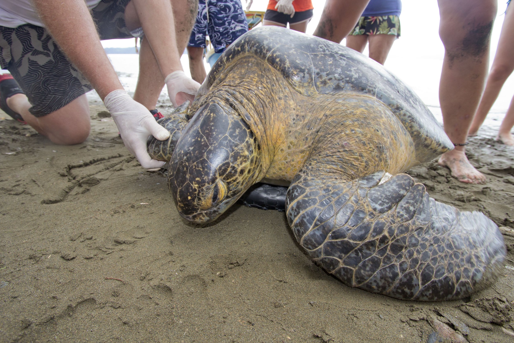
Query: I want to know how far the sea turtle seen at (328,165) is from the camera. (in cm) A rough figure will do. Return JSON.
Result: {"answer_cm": 57}
